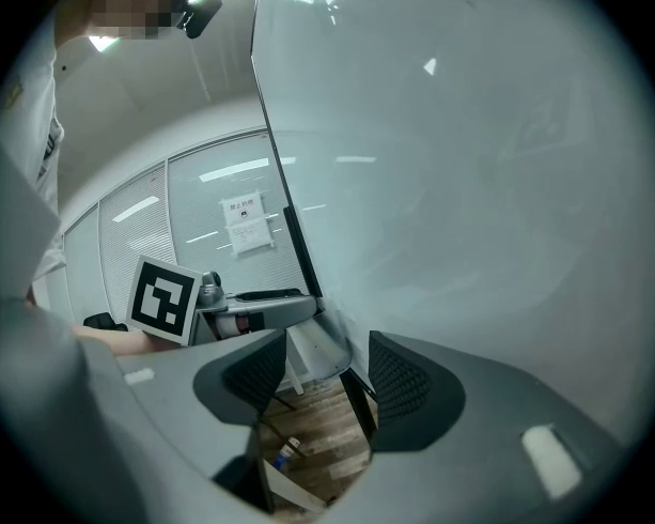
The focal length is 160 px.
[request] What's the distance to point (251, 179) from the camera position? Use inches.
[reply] 45.7 inches
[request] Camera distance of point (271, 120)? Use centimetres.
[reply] 23.2 centimetres
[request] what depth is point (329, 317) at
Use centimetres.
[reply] 20.6 centimetres
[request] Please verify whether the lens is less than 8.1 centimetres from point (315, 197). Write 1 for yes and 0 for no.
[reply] 0
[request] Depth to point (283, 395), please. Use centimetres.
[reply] 113.0 centimetres
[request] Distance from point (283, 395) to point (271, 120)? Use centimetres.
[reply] 167.8 centimetres
